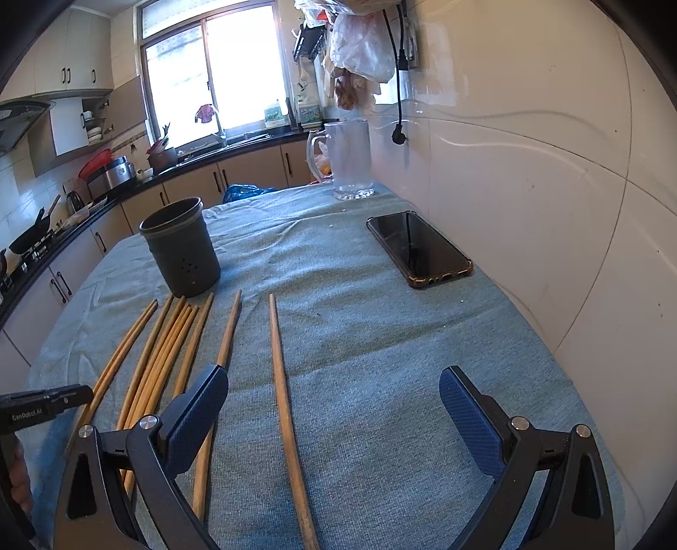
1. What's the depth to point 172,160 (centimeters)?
Approximately 143.6 centimeters.
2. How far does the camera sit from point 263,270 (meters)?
Approximately 0.307 meters.
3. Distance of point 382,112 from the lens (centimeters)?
Approximately 66.8 centimeters.
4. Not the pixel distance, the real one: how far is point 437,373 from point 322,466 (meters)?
Approximately 0.103 meters.
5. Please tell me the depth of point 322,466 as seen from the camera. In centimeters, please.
Approximately 13.3 centimeters.
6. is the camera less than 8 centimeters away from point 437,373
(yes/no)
No.
